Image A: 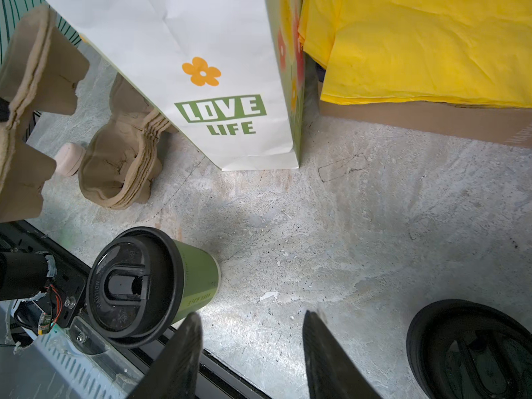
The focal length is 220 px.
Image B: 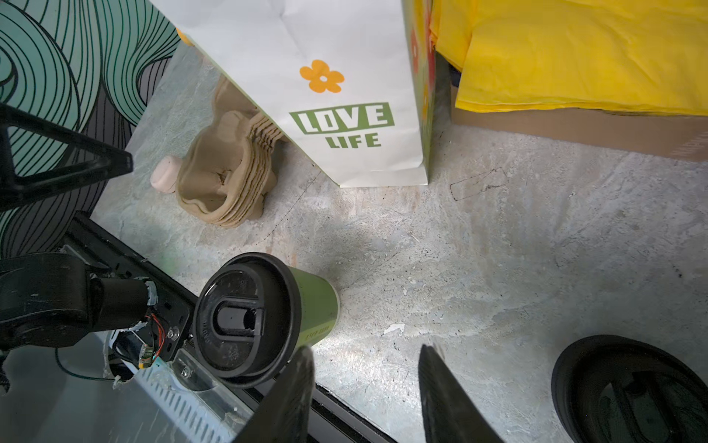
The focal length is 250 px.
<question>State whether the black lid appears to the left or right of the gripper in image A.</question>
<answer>Left</answer>
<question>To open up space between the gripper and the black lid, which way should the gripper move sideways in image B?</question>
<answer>Right</answer>
